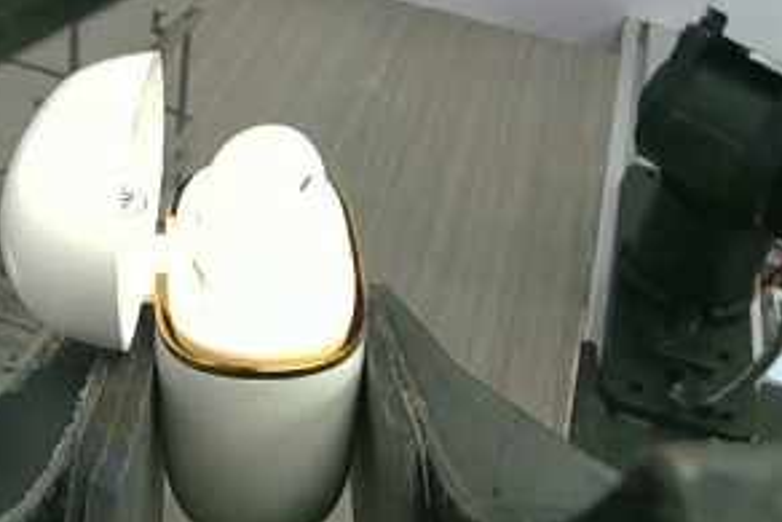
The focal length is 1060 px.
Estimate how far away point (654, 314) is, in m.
0.52
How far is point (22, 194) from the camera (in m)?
0.10
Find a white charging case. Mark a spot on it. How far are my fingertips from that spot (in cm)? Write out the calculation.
Where the fingertips would meet: at (257, 300), depth ≈ 14.9 cm
White charging case: at (258, 421), depth ≈ 10.4 cm
Ahead = object depth − fingertip depth = 10.4 − 14.9 = -4.5 cm
Right of the fingertips ≈ 0.1 cm
Down from the fingertips ≈ 0.7 cm
Distance = √(ahead² + right² + down²) = √((-4.5)² + 0.1² + 0.7²) = 4.6 cm
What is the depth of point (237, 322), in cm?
10.4
